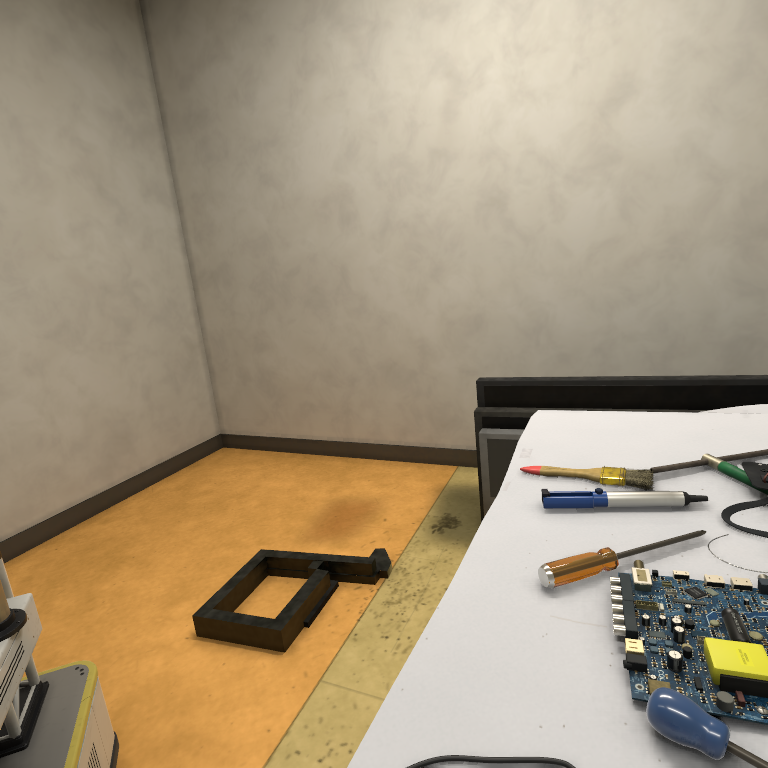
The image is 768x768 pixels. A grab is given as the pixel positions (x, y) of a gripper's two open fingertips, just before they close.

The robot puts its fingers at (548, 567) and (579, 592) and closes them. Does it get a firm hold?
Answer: Yes

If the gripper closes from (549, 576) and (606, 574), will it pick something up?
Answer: No

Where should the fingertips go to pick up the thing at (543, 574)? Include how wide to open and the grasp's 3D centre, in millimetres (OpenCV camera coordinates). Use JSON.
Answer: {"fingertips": [[535, 582], [623, 568]], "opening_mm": 90, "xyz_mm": [191, 187, 515]}

